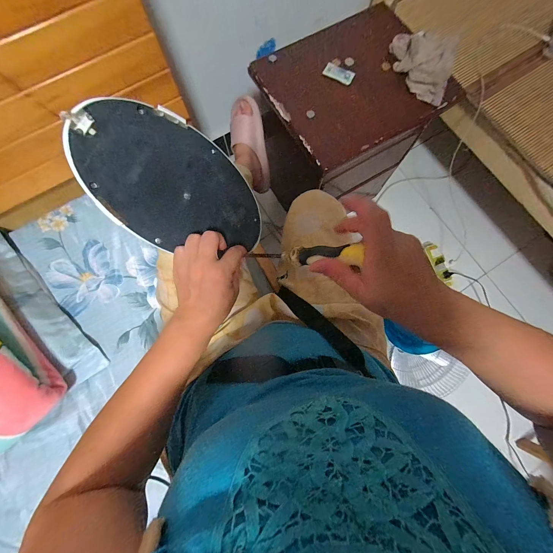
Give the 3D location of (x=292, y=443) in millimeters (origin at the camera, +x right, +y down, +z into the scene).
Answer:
(12, 122, 186)

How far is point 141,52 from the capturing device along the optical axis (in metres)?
0.453

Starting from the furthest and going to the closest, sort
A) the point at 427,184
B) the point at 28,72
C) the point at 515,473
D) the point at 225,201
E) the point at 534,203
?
the point at 427,184 > the point at 534,203 > the point at 28,72 > the point at 225,201 > the point at 515,473

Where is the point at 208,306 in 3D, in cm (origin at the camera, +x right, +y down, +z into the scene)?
(-7.9, 3.5, 29.6)

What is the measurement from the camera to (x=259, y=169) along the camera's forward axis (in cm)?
73.4

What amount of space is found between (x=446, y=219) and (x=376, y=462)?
1034 mm

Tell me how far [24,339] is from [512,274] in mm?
1455

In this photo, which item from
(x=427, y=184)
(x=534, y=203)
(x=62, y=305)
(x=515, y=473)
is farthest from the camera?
(x=427, y=184)

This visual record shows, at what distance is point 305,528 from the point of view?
150 millimetres

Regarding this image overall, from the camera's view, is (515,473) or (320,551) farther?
(515,473)

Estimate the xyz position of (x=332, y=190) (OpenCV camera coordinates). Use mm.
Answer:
(207, -317, 942)

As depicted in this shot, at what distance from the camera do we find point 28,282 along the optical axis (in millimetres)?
562

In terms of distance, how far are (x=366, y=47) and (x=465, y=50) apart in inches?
12.77

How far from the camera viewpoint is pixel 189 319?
29.2cm

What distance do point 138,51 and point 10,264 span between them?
1.688 feet

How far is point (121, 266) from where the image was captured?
0.596 meters

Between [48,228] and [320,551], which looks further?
[48,228]

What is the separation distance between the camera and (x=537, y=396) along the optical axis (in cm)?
22.6

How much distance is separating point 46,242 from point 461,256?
1.295 m

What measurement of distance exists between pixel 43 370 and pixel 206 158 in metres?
0.508

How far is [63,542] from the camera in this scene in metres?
0.191

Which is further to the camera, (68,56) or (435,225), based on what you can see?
(435,225)

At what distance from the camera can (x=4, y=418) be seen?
1.412 feet
